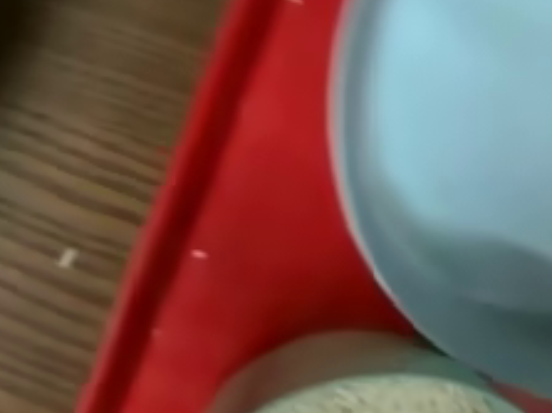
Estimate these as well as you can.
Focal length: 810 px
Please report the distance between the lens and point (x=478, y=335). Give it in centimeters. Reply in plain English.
Measured from the camera, point (x=478, y=335) is 23.5 cm away.
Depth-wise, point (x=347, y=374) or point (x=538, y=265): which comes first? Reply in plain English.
Of the two, point (x=347, y=374) and point (x=538, y=265), the one nearest the camera is point (x=347, y=374).
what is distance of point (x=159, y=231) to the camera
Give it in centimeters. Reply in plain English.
In camera coordinates, point (x=159, y=231) has a depth of 21.5 cm.
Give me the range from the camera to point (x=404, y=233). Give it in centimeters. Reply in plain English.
Point (x=404, y=233) sits 23.3 cm from the camera.
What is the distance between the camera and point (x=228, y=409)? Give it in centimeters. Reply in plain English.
Seen from the camera, point (x=228, y=409) lies at a depth of 22.1 cm.
